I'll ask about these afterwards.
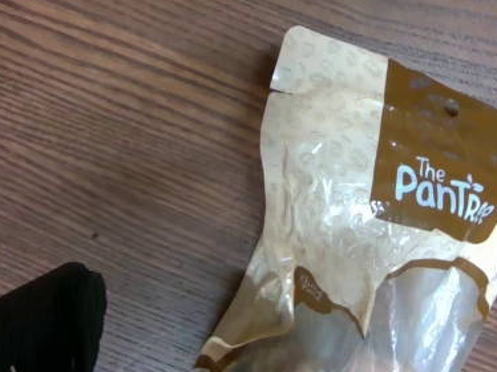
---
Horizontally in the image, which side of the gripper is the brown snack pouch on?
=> Right
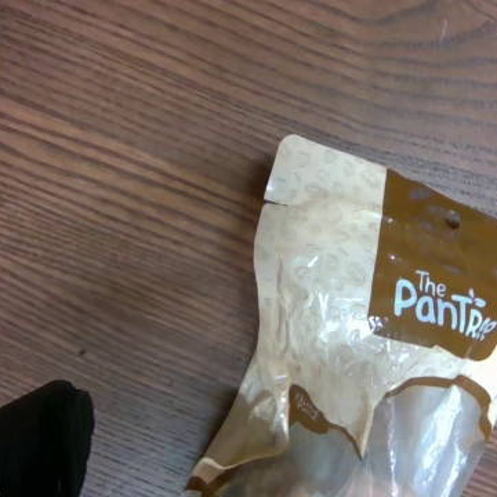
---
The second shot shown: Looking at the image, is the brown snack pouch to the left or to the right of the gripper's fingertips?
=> Right
